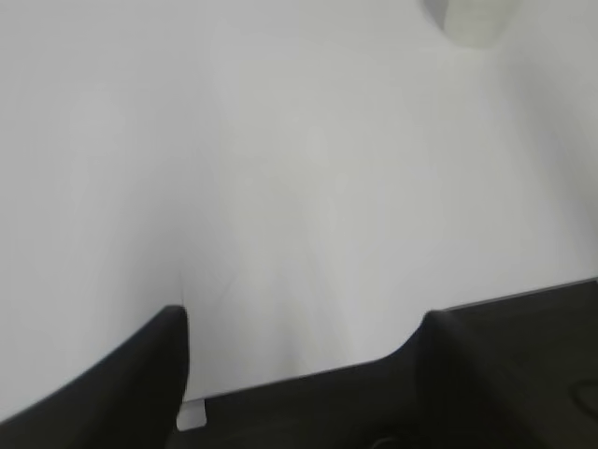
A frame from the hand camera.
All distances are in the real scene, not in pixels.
Based on this photo, what's the distance between point (x=277, y=387) and point (x=105, y=342)? Tell me briefly.
Roughly 12.7 cm in a straight line.
Give the pixel coordinates of the cup.
(x=472, y=20)
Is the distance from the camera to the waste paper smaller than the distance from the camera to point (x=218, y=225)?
This photo doesn't show any waste paper.
